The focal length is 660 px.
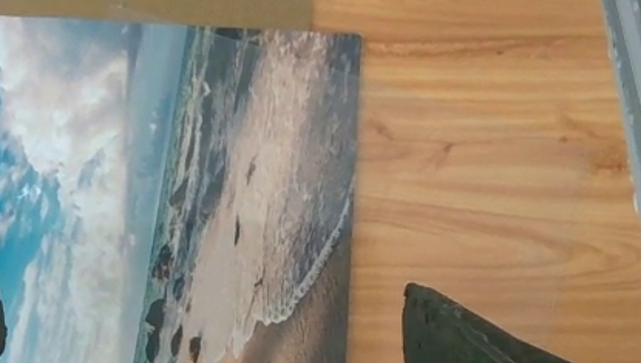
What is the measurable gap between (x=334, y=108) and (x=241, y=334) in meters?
0.15

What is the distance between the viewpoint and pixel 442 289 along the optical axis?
363mm

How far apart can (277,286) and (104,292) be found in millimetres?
94

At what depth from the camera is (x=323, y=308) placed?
0.35 meters

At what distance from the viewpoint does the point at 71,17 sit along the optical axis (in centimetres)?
41.7

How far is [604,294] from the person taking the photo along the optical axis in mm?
370

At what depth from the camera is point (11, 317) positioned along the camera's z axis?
1.093ft

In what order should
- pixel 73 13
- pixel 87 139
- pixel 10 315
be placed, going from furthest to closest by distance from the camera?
pixel 73 13 → pixel 87 139 → pixel 10 315

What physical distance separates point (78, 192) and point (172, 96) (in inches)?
3.21

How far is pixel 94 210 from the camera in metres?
0.36

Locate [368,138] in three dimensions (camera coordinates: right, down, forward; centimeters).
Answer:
(2.6, -2.5, 39.9)

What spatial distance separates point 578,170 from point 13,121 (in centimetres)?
33.3

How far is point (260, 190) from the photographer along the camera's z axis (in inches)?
14.81

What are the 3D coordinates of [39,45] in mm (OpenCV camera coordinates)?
(-180, -87, 407)

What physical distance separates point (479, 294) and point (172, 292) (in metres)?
0.16

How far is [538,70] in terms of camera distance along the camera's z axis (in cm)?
42.8

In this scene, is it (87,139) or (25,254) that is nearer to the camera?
(25,254)

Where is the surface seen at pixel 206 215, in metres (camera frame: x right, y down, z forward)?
(-0.065, 0.019, 0.367)

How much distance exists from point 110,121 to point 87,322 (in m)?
0.12

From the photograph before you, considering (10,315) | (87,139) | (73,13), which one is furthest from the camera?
(73,13)

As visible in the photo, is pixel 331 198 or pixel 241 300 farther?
pixel 331 198

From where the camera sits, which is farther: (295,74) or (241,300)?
(295,74)

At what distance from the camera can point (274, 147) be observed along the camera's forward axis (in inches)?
15.30
